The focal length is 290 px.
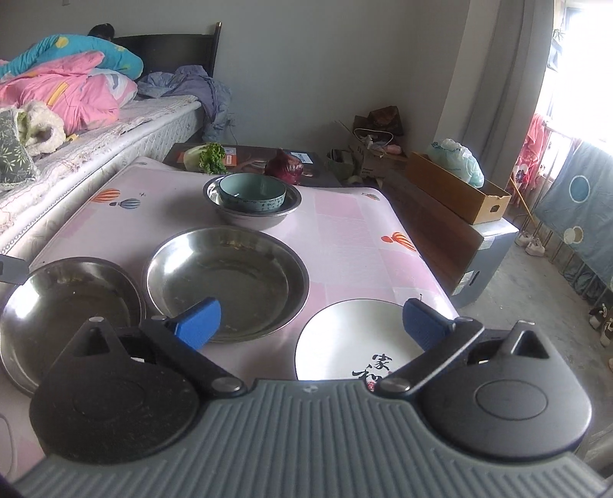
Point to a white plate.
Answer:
(344,341)

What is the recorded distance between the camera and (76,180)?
1.612 feet

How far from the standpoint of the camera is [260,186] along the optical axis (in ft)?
1.691

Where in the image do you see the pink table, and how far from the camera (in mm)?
[344,238], 503 mm

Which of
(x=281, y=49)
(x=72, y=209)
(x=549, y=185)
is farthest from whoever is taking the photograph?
(x=549, y=185)

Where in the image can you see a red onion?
(286,169)

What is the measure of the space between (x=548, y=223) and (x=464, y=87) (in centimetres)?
142.1

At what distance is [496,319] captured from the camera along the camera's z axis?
110.3cm

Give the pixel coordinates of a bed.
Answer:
(77,126)

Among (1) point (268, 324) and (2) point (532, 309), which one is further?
(2) point (532, 309)

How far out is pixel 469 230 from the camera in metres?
0.881

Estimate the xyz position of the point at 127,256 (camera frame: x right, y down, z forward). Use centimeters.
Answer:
(-25.7, 3.1, 34.5)

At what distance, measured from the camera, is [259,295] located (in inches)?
13.46

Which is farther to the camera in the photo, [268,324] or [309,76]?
[309,76]

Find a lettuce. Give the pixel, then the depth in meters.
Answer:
[207,157], 0.685 meters

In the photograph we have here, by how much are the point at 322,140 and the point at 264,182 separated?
158.5 cm

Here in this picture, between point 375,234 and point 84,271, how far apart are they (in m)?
0.478

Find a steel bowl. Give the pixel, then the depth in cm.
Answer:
(286,213), 44.2 cm

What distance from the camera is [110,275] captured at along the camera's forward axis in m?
0.273

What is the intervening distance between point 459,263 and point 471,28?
128.3 cm

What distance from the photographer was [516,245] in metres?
1.860

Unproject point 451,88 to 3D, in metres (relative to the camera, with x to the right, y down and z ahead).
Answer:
(0.770, -0.796, 1.280)

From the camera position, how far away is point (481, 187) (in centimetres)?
104.6
